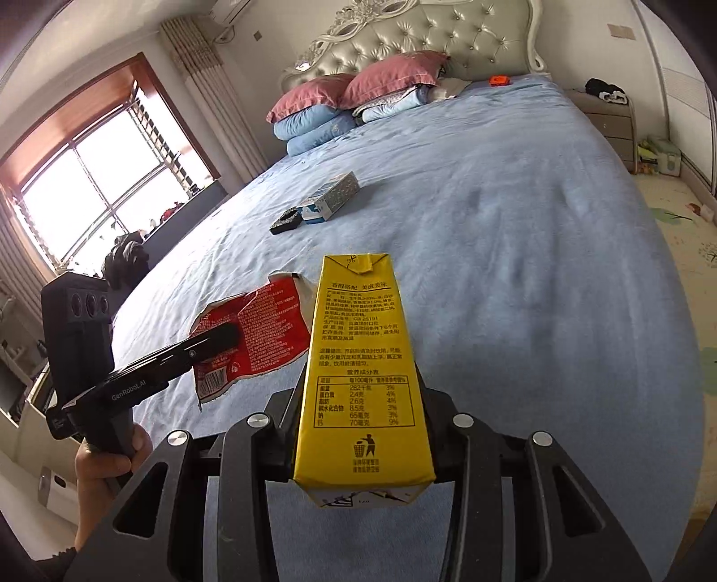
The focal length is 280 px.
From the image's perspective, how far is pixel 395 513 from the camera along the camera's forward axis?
0.347 feet

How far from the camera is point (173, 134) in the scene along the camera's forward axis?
5.919 feet

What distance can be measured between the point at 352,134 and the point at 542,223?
126.5 cm

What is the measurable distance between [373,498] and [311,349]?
0.057 meters

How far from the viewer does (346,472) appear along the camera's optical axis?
6.5 cm

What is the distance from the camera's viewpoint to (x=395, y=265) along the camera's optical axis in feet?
0.841

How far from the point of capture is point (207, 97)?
1589 mm

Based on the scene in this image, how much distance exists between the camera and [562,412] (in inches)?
4.13

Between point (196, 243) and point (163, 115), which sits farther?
point (163, 115)

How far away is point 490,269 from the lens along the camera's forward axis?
19.8cm

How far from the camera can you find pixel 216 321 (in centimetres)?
19.0

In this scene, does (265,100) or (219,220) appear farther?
(265,100)

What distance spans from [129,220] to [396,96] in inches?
103.39

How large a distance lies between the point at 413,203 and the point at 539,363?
263mm

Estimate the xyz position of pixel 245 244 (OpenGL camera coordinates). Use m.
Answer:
(-0.246, 0.126, -0.567)

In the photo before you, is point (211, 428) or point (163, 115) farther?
point (163, 115)

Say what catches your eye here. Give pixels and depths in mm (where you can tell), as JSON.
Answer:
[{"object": "red wrapper", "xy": [256, 331], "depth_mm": 188}, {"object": "window", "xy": [103, 179]}, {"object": "yellow milk carton", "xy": [361, 372], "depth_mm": 91}, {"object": "patterned floor mat", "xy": [681, 251]}]

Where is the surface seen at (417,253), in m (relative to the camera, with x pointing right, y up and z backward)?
(0.058, 0.045, -0.253)
